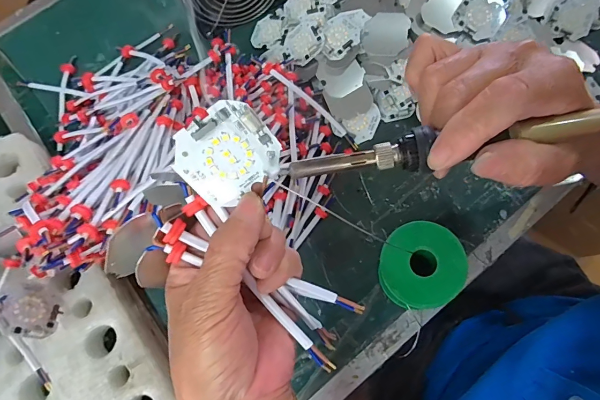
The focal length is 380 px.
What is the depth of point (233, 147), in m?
0.183
